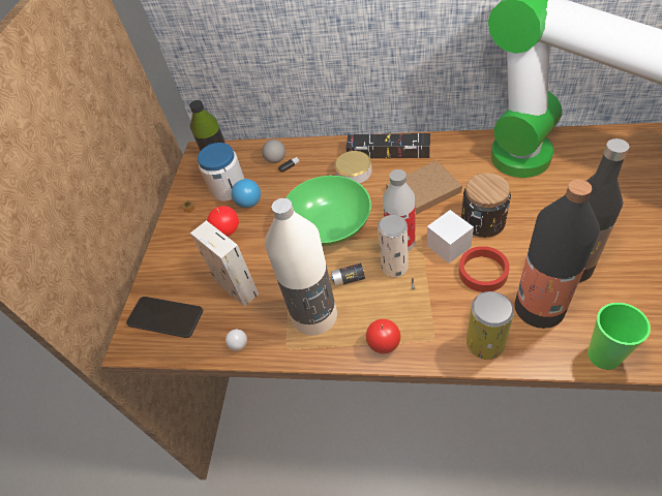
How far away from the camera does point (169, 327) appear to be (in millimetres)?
1034

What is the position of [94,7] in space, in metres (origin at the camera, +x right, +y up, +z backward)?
(-0.474, 0.482, -1.060)

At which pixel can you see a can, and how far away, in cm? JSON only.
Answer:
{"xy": [393, 245], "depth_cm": 96.2}

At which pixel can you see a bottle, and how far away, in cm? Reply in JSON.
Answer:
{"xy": [300, 270], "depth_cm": 82.9}

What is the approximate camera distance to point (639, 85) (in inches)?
48.49

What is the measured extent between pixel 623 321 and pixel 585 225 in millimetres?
215

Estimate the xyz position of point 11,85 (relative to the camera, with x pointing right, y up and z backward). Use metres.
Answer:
(-0.508, 0.259, -0.842)

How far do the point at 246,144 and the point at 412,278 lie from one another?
598 mm

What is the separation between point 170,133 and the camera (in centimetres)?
138.2

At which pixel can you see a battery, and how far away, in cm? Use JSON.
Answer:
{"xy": [348, 275], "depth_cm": 102.8}

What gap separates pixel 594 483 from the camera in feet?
4.79

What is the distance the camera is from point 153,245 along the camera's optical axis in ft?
3.89

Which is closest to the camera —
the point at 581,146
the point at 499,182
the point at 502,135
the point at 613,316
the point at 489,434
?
the point at 613,316

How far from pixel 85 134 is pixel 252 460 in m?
1.08

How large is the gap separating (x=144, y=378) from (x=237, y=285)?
0.43 metres

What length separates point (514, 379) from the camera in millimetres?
888

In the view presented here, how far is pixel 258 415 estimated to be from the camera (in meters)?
1.71

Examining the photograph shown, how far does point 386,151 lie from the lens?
1.24 metres

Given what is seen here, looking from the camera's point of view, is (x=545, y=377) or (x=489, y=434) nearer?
(x=545, y=377)

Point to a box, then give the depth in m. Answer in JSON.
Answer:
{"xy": [224, 262], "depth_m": 0.939}

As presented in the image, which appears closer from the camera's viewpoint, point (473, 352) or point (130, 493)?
point (473, 352)
